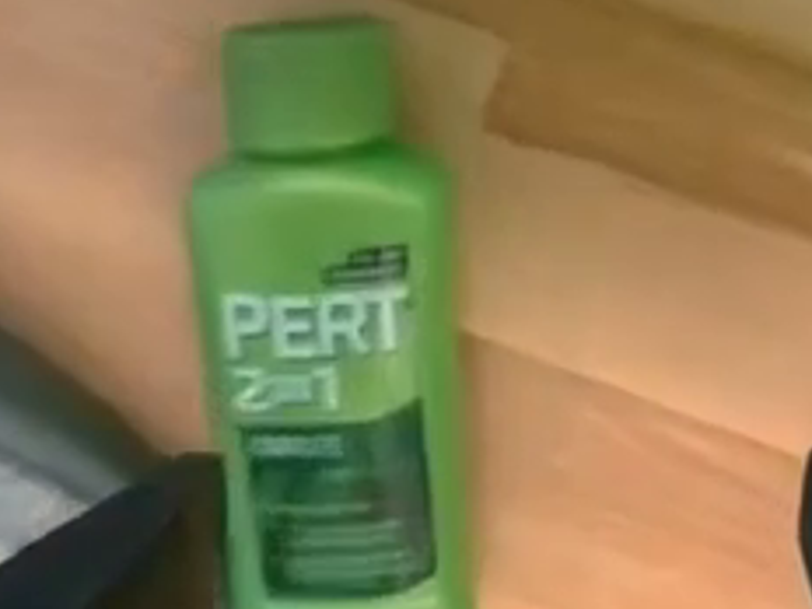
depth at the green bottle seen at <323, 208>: 14 cm
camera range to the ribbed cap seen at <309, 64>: 15 cm
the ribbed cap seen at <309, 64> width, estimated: 2 cm
